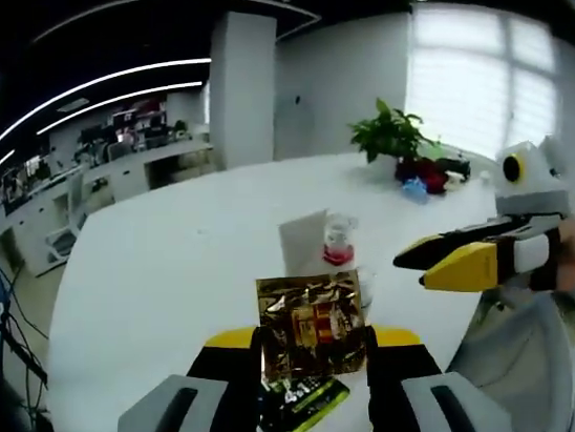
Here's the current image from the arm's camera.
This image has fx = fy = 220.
<question>Given point <431, 190> and point <311, 70>, return the one farther from the camera. Tell me briefly.</question>
<answer>Point <311, 70> is the farther one.</answer>
<question>Quick check: how far is point <175, 68> from point <311, 70>? Tell me briefly.</question>
<answer>Estimated: 12.2 feet.</answer>
<question>Need depth of point <137, 157> from the camera. Tell me briefly.</question>
<answer>It's about 7.3 feet away.</answer>
<question>Work out how far point <175, 68> is from the camera's viewpoint. Tell me briefly.</question>
<answer>It's about 13.4 feet away.</answer>
<question>Does point <305, 151> fall at a range of less than 8.1 feet from the camera? Answer yes or no.</question>
<answer>No.</answer>
